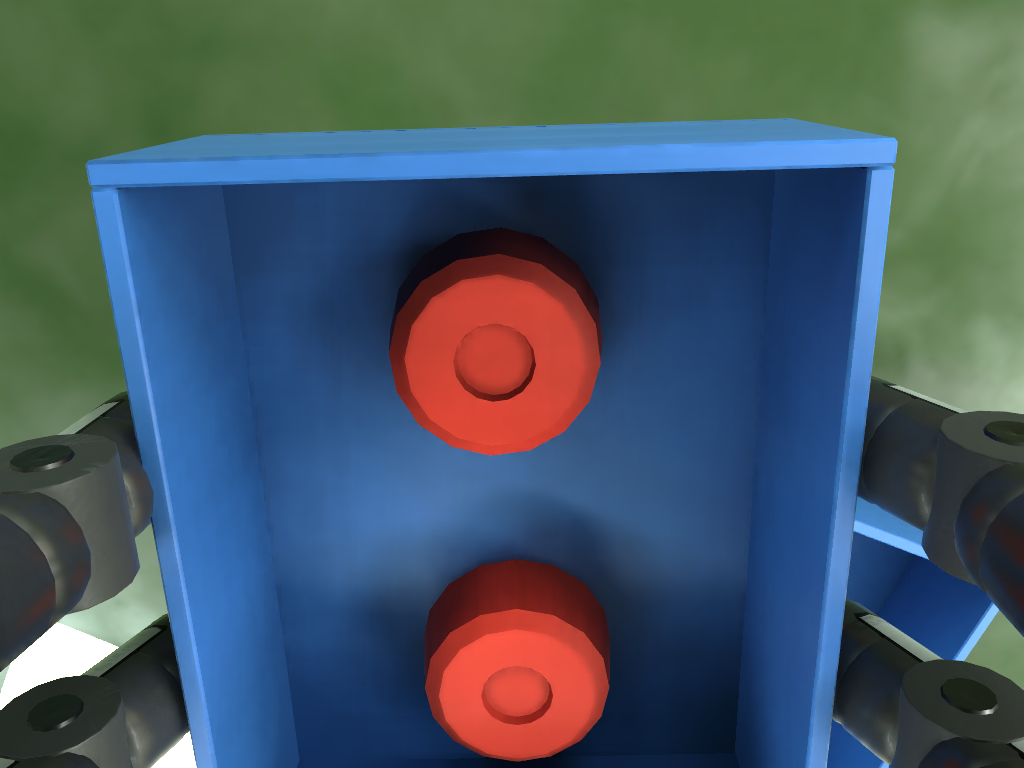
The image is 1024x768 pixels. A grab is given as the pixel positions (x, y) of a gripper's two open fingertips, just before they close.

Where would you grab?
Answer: [[372, 646], [667, 645]]

